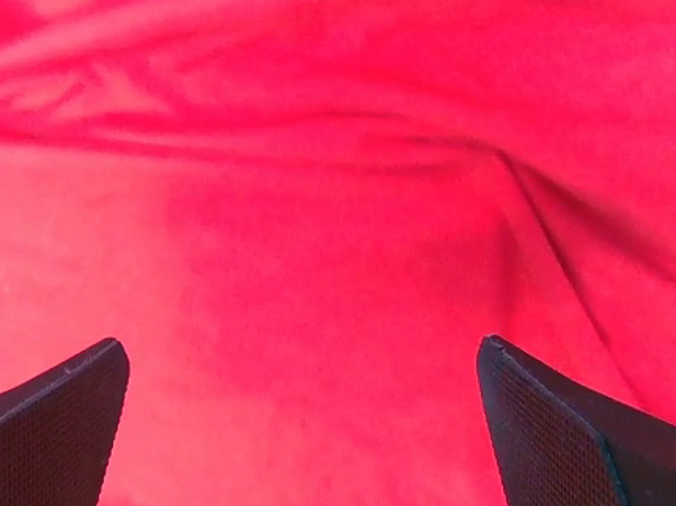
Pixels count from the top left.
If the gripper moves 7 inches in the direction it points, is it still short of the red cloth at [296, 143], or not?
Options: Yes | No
No
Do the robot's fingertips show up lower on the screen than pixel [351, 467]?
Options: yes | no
no
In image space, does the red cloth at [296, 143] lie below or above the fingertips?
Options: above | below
above
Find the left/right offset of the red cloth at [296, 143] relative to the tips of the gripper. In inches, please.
Left 0.1 inches
